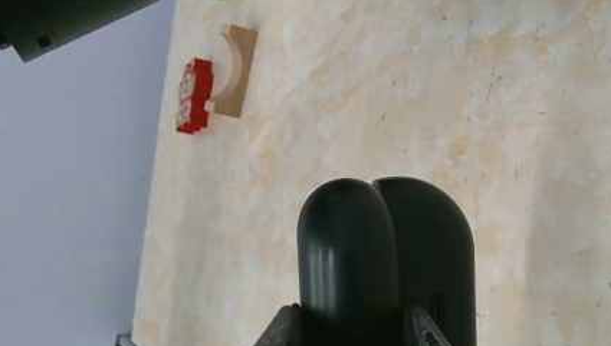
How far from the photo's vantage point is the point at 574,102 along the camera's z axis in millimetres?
231

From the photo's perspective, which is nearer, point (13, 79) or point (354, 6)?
point (354, 6)

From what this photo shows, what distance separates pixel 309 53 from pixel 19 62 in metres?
0.50

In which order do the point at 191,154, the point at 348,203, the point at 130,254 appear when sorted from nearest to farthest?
the point at 348,203, the point at 191,154, the point at 130,254

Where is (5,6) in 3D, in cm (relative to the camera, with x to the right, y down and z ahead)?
(-8.1, -4.5, 18.3)

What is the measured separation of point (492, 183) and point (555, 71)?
5.3 cm

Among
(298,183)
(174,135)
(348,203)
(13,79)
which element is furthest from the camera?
(13,79)

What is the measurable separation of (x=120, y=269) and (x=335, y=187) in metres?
0.76

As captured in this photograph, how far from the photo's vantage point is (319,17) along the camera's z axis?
44.6 centimetres

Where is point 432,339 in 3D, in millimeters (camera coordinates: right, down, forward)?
(24, 31, 112)

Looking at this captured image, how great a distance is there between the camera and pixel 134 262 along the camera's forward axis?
85.7cm

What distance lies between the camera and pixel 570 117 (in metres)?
0.23

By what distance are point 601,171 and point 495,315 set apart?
74 millimetres

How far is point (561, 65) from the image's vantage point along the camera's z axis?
0.24 meters

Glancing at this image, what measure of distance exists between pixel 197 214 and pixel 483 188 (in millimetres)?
401

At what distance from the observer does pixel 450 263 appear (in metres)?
0.14

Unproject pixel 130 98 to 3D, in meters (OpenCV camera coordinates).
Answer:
(-0.227, -0.095, 0.859)

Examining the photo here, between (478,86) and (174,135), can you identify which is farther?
(174,135)

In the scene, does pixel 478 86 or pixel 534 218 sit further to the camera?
pixel 478 86

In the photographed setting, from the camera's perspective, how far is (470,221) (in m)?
0.27

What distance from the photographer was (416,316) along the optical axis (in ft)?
0.42

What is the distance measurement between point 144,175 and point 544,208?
2.295 ft

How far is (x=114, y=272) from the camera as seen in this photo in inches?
33.23
